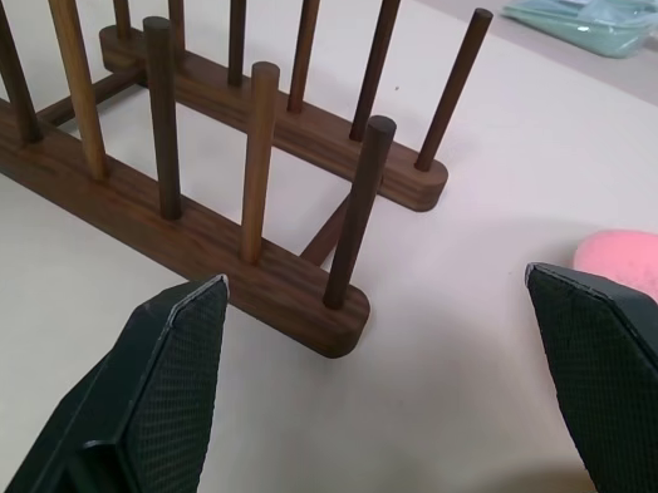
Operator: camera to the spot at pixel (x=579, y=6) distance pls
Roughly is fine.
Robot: 48 cm
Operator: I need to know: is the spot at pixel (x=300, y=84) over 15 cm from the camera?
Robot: yep
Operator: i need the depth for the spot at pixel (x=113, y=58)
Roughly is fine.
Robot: 29 cm
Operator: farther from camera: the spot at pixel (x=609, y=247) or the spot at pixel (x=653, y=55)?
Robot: the spot at pixel (x=653, y=55)
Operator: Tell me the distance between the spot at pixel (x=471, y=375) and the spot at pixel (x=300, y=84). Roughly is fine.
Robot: 17 cm
